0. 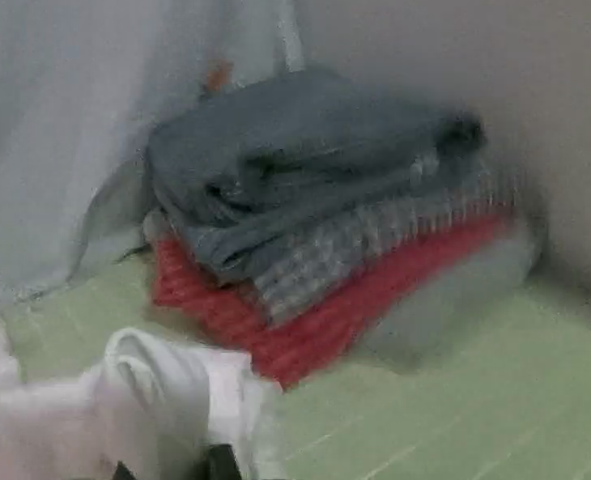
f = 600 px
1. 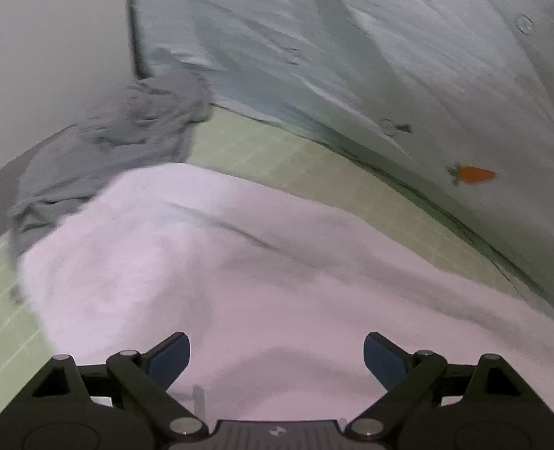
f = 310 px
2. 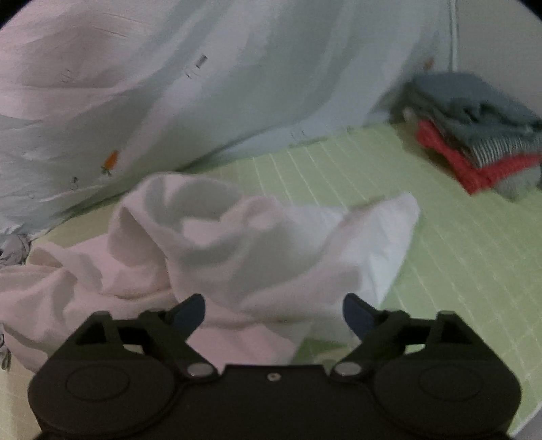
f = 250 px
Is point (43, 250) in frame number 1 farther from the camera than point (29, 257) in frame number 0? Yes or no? No
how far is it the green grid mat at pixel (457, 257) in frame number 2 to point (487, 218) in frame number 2 ~107 millimetres
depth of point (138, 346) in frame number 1 ~226 millimetres
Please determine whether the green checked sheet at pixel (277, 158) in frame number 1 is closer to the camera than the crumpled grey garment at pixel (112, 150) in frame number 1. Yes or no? No
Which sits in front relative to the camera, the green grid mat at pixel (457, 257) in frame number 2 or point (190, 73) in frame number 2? The green grid mat at pixel (457, 257) in frame number 2
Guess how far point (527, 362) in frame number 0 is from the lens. ~380 millimetres
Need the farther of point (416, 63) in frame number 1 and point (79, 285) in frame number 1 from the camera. Point (416, 63) in frame number 1
